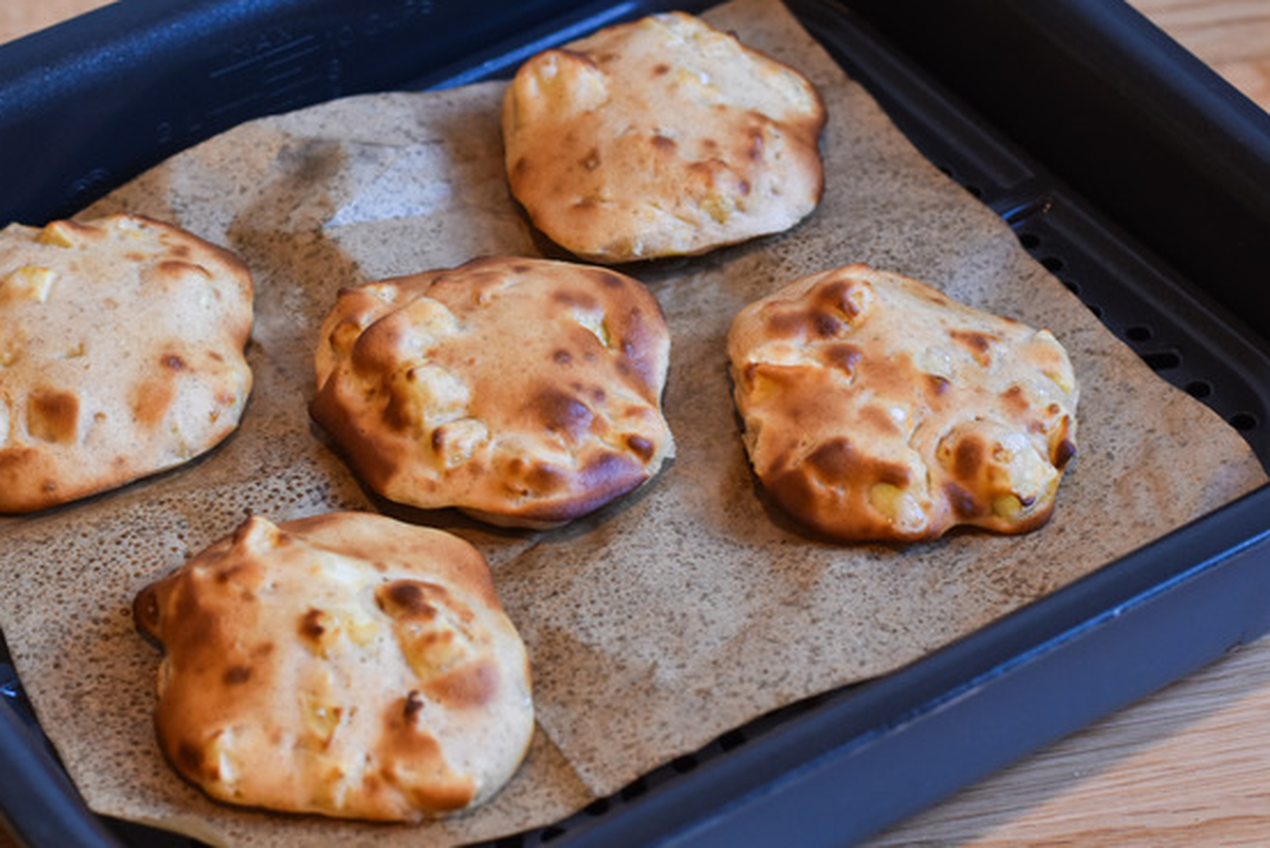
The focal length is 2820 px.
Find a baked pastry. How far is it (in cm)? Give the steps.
Location: (341, 669)
Endpoints: (138, 623), (533, 706)
Apparent size = sqrt((533 - 138)^2 + (706 - 623)^2) = 404 px
Physical size ≈ 8.0 cm
Depth = focal length * physical size / apparent size = 2820 * 8.0 / 404 = 55.8 cm
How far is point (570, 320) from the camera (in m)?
0.626
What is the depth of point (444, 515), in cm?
61.4
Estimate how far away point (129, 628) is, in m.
0.591
